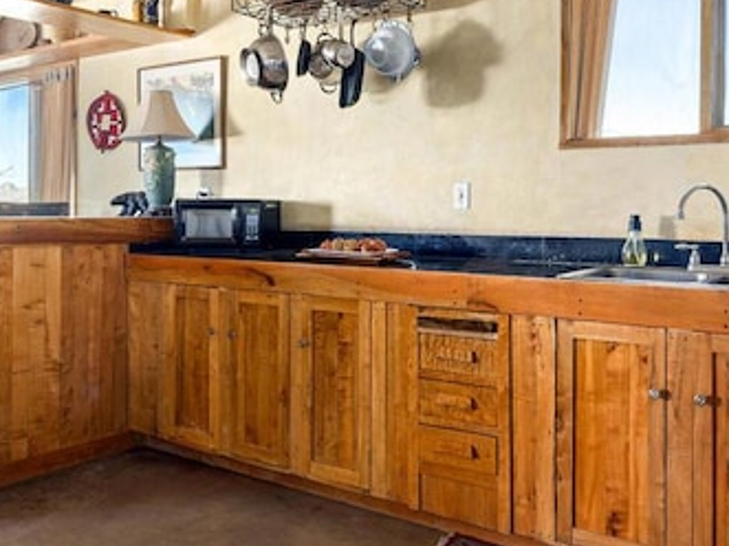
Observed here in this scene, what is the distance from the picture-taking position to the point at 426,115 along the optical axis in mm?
3103

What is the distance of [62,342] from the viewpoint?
3222mm

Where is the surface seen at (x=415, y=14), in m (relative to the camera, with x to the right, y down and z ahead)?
(0.22, -1.10, 3.11)

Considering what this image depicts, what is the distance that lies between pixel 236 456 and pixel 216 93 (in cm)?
184

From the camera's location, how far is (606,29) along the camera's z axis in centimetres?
265

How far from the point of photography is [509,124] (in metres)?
2.87

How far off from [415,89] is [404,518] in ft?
5.55

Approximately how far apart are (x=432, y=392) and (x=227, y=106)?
2066mm

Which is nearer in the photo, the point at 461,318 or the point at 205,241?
the point at 461,318

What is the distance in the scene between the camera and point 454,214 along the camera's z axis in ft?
10.0

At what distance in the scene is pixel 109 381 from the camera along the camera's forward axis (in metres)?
3.39

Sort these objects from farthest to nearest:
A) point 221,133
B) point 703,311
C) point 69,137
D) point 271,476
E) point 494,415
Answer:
point 69,137 > point 221,133 > point 271,476 > point 494,415 > point 703,311

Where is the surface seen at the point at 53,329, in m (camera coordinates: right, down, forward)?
(-1.25, 0.22, 3.19)

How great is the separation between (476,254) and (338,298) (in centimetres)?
65

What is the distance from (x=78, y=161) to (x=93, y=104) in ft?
1.19

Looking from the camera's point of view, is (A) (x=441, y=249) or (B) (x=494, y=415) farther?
(A) (x=441, y=249)

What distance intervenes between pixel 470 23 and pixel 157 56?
195 cm

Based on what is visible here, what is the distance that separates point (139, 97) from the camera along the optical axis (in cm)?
427

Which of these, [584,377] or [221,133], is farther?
[221,133]

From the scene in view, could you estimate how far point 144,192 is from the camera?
3.90 metres

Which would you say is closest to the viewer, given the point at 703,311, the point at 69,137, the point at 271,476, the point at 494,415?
the point at 703,311

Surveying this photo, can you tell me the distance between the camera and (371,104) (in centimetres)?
327

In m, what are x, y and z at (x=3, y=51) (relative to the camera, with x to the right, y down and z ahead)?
(-2.28, -1.42, 4.91)
